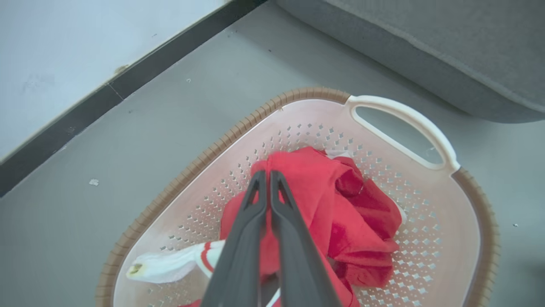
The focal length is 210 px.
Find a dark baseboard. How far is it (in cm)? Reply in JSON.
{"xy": [61, 127], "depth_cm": 33.9}
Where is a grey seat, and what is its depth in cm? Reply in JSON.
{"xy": [462, 45], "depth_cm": 24.7}
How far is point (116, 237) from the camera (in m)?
0.300
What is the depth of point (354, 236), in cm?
19.6
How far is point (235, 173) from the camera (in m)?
0.230
